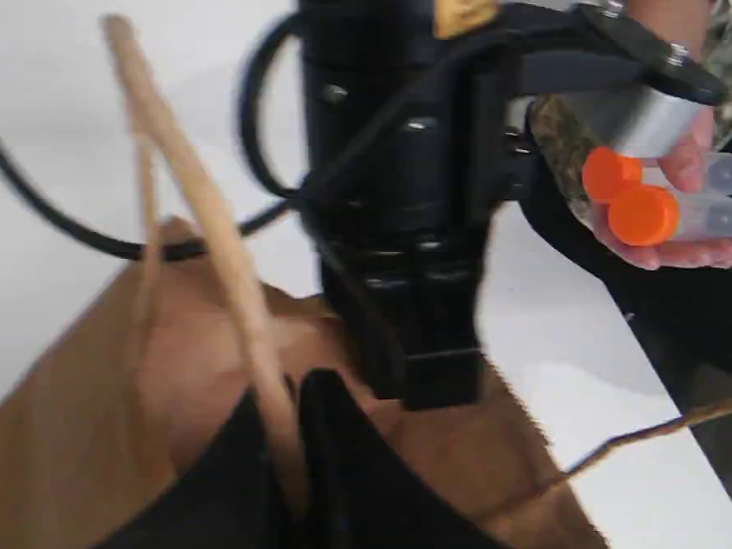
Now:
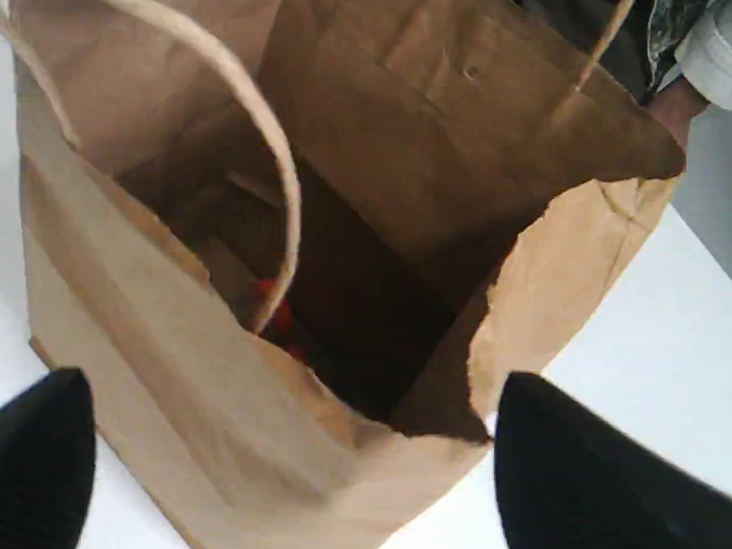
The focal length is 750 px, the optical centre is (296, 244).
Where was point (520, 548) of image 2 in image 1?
on the gripper
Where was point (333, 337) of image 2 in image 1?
out of view
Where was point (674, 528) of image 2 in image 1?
on the gripper
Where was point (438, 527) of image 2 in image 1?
out of view
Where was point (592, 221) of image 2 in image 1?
out of view
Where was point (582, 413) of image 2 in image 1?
on the gripper
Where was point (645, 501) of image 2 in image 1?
on the gripper
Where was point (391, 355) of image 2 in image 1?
out of view
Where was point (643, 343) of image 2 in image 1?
out of view
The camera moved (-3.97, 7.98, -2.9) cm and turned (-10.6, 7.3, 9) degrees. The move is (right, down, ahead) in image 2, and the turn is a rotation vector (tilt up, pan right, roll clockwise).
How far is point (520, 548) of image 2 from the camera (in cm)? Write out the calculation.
Same point in image 1: it moves with the camera, so can't triangulate
Estimated depth ≈ 10.8 cm
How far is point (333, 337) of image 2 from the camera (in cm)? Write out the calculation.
Same point in image 1: out of view, so can't triangulate
Estimated depth ≈ 48.2 cm
